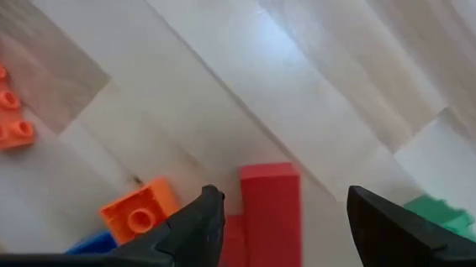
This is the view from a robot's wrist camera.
Prompt: Gripper's leading side when heading for the orange block at (136, 212), camera view: right or left?
Response: left

Prompt: Would someone who claims the orange block at (136, 212) lies right of the image centre be mistaken?
Response: yes

